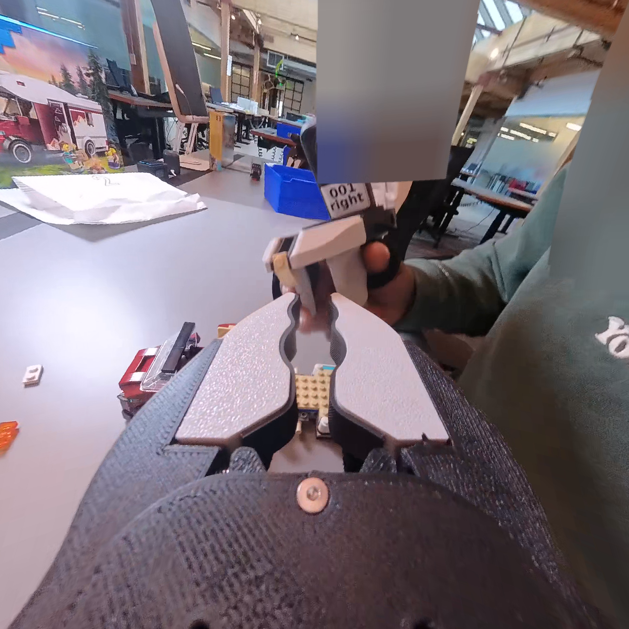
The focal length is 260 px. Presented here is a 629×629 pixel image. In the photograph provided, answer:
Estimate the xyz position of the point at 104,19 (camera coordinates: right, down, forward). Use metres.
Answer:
(-2.792, -3.936, 3.517)

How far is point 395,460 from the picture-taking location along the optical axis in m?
0.06

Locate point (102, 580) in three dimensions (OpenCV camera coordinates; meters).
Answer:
(-0.032, 0.040, 0.040)

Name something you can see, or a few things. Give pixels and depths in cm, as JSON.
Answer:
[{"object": "tan studded bed", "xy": [312, 389], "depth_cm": 22.9}, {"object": "counter", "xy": [101, 289], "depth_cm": 30.2}]

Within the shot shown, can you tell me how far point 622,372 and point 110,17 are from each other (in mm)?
6031

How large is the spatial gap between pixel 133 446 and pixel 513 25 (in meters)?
8.15

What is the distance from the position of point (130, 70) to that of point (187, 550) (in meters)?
6.12

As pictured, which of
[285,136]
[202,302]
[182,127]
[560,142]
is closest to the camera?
[202,302]

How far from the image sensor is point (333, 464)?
202 millimetres

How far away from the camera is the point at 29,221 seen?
38.3cm

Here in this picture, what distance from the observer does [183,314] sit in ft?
0.98

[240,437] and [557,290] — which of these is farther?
[557,290]

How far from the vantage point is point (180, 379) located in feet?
0.26

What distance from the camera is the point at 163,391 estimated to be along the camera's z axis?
75 mm

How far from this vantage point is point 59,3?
3.22 metres

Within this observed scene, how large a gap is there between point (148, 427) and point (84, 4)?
5893mm

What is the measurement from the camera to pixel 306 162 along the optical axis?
1301mm
